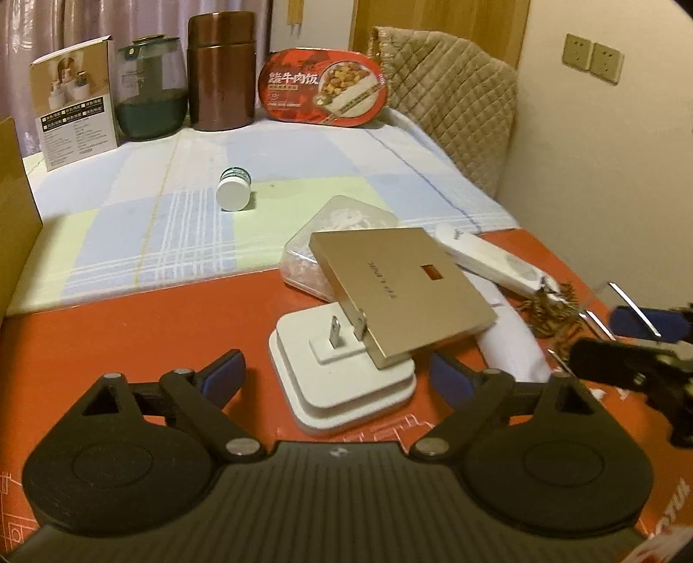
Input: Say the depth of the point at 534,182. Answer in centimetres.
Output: 74.1 cm
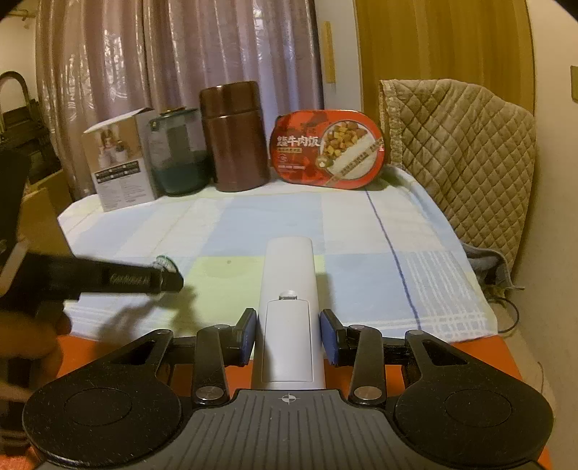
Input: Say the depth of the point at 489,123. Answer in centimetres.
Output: 41.3 cm
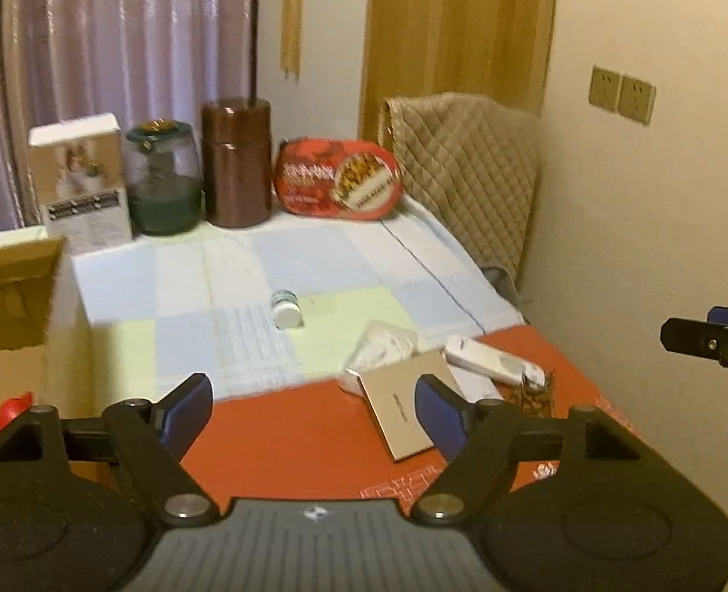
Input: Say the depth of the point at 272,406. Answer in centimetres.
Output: 39.0 cm
